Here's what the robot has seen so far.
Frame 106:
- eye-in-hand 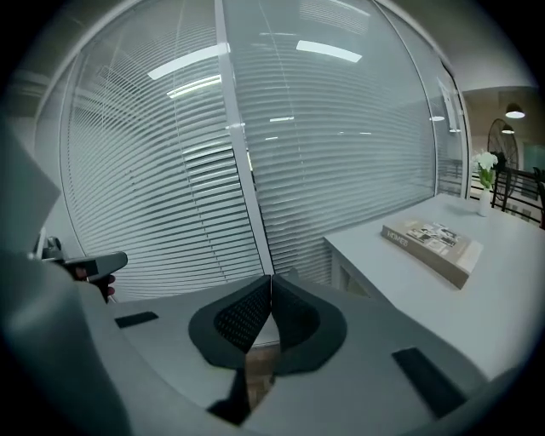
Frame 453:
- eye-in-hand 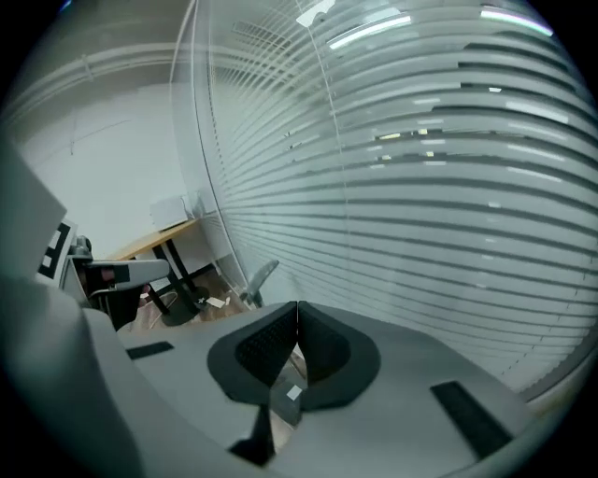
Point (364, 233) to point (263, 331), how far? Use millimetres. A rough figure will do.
154 mm or so.

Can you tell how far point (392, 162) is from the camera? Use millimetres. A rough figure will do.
Looks like 117 mm.

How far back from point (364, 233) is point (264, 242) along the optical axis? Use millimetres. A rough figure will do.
That's about 200 mm.

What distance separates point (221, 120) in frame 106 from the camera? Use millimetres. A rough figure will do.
Around 281 mm.

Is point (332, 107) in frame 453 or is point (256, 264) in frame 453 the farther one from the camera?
The more distant is point (256, 264) in frame 453.

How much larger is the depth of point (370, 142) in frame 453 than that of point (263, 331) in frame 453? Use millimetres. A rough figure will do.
About 53 mm.

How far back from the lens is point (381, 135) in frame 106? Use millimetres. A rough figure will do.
I'd say 331 mm.

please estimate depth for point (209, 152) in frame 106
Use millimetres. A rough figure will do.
Somewhere near 303 mm.

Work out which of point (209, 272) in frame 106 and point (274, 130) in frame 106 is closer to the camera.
Point (274, 130) in frame 106 is closer to the camera.

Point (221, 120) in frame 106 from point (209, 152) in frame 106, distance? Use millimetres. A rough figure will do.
It's about 91 mm.

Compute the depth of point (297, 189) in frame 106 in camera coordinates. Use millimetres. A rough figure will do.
361 mm from the camera.

